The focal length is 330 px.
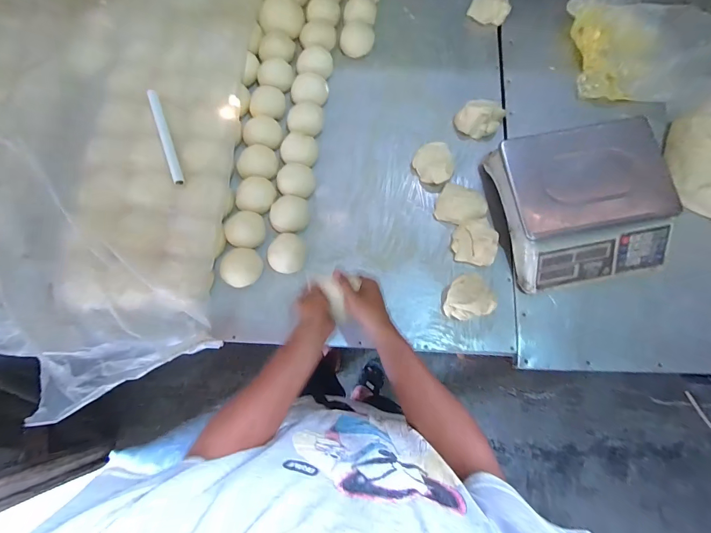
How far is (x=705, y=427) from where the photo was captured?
1425 millimetres

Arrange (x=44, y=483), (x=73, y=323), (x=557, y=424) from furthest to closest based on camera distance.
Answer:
(x=557, y=424)
(x=44, y=483)
(x=73, y=323)

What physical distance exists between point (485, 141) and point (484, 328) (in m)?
0.457

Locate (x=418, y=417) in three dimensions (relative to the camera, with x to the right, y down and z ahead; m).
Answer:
(0.089, 0.211, 0.459)

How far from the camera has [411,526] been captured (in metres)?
0.253

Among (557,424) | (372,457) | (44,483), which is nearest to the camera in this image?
(372,457)

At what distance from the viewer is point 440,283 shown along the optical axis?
0.739 m

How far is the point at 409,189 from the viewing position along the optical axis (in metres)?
0.786

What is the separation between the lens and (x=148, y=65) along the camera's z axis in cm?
78.6

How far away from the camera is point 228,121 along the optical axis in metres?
0.770

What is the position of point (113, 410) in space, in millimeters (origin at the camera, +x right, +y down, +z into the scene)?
(-1073, 638, 1453)

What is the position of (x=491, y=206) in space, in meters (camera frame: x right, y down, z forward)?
(0.326, -0.145, 0.785)

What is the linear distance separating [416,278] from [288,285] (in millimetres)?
295

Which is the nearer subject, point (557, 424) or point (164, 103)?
point (164, 103)

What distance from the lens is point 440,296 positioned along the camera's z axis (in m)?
0.733

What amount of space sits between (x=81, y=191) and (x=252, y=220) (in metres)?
0.362

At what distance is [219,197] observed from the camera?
732 millimetres

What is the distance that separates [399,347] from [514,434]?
129.5cm

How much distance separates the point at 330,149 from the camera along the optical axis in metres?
0.810

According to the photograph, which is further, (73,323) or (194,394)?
(194,394)

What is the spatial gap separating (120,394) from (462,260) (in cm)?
159.1

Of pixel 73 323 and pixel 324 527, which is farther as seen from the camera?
pixel 73 323

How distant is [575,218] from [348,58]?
2.228ft
